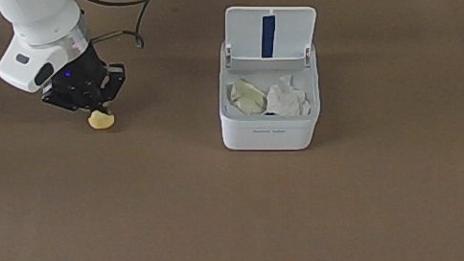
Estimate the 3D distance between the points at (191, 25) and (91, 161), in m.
0.312
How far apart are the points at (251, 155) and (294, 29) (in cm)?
21.8
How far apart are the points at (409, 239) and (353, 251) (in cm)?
8.9
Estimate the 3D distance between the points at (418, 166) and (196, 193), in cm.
35.7
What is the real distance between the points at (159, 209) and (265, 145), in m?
0.188
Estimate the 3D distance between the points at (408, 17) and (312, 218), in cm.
44.4
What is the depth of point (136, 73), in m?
1.041
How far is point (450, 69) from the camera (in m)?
1.052
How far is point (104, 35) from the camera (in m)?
1.086
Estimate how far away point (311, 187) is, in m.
0.922
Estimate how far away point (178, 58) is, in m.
1.061
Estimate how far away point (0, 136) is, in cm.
96.1
